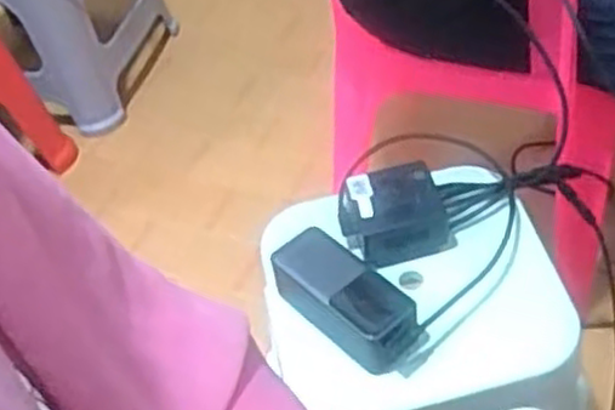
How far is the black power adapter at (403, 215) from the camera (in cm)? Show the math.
Edges: (341, 231), (443, 203)
Actual span: about 9.6 cm
Span in the image = sqrt((443 - 341)^2 + (231 - 203)^2) = 106 px
Focal length: about 870 px
Distance = focal length * actual span / span in the image = 870 * 9.6 / 106 = 78.8 cm
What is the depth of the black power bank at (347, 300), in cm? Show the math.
Edges: (282, 245), (409, 355)
Actual span: about 14.0 cm
Span in the image = sqrt((409 - 282)^2 + (355 - 245)^2) = 168 px
Distance = focal length * actual span / span in the image = 870 * 14.0 / 168 = 72.5 cm
